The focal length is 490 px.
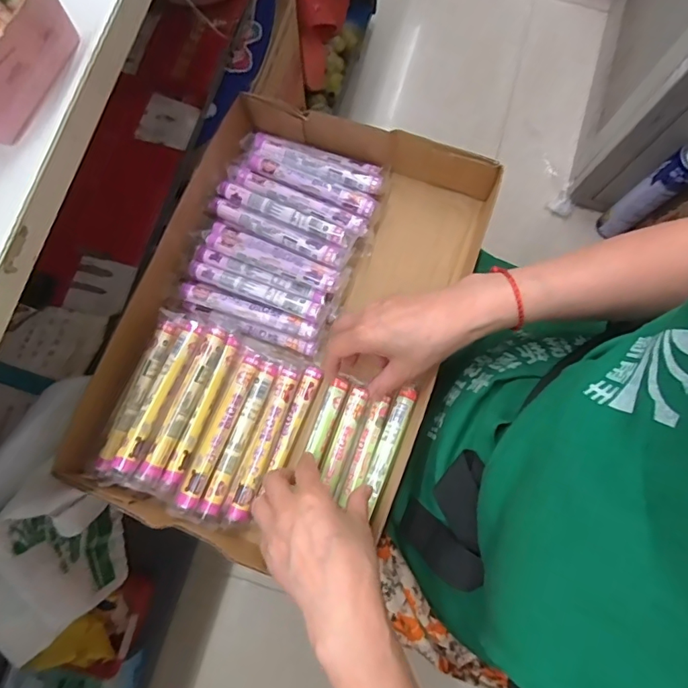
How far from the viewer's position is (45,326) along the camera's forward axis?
1.942ft

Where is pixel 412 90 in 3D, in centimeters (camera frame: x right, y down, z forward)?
(19.4, -72.3, 139.5)

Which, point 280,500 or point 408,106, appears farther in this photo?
point 408,106

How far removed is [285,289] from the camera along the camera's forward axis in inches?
18.86

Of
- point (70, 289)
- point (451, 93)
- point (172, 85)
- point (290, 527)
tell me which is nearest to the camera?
point (290, 527)

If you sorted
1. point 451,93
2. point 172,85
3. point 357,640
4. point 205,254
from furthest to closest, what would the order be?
1. point 451,93
2. point 172,85
3. point 205,254
4. point 357,640

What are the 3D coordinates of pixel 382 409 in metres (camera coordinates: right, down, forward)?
(0.036, 0.062, 0.461)

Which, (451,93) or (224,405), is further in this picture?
(451,93)

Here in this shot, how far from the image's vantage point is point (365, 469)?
0.450 meters

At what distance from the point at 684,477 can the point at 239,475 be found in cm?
34.8

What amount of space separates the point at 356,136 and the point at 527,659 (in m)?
0.456

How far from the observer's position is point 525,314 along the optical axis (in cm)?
36.4

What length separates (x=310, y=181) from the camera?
50.6 cm

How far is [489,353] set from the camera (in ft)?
1.440

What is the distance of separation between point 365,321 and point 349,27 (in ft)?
3.915

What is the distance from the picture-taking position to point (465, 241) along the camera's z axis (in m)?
0.501

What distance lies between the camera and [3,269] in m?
0.267

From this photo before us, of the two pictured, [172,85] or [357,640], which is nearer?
[357,640]

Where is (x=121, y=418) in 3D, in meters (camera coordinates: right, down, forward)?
(-0.200, 0.067, 0.438)

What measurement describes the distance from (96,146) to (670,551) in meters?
0.722

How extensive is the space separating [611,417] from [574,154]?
1222mm

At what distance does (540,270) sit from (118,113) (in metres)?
0.594

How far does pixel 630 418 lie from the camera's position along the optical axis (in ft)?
0.820
